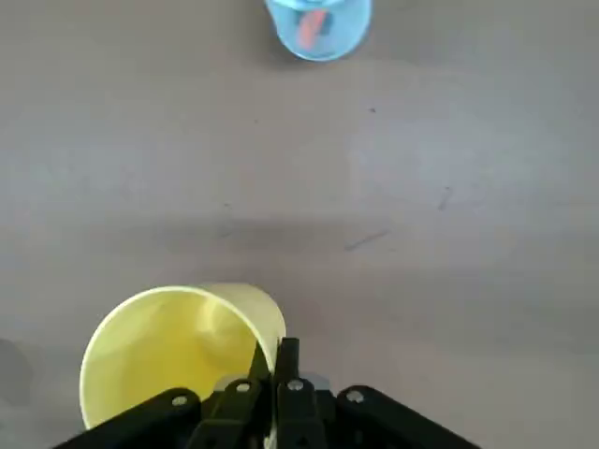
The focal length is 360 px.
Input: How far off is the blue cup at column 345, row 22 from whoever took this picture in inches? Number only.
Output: 10.0
